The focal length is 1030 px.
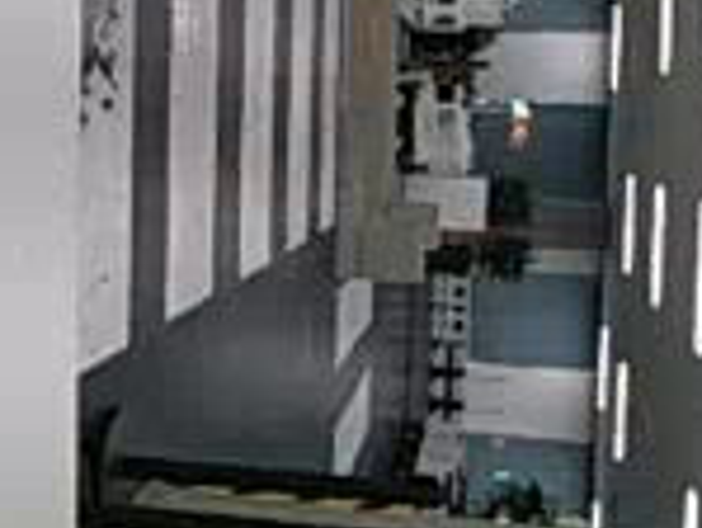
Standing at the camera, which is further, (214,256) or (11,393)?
(214,256)

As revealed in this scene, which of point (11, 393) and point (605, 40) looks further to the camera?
point (605, 40)

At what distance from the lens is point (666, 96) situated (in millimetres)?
10076

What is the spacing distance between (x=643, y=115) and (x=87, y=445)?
10.203 metres

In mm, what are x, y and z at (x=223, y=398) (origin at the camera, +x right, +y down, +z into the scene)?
(-504, 516, 4006)

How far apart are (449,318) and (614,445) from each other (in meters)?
2.431

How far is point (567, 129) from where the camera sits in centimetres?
1286.0

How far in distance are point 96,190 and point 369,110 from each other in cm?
477.5

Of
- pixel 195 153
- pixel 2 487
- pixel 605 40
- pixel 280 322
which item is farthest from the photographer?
pixel 605 40

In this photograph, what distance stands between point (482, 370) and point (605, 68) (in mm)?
4028

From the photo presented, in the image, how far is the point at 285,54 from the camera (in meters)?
4.761

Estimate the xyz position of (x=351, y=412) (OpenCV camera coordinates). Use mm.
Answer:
(-28, 1086, 7769)

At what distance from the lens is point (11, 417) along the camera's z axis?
1.761ft

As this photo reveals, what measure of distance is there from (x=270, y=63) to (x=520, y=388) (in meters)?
9.364

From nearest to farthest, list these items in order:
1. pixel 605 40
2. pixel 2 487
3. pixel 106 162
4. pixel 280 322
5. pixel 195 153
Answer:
pixel 2 487
pixel 106 162
pixel 195 153
pixel 280 322
pixel 605 40

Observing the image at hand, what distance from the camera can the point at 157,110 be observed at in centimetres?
300.6

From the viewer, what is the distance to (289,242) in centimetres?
510.0

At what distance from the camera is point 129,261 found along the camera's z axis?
2843mm

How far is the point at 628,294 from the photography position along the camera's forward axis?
38.829 feet

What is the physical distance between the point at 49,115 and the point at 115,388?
7.652 feet

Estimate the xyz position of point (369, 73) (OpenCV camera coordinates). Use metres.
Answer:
(0.117, -1.357, 7.222)

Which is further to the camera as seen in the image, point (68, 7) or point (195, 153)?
point (195, 153)

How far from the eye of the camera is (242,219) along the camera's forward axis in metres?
4.112
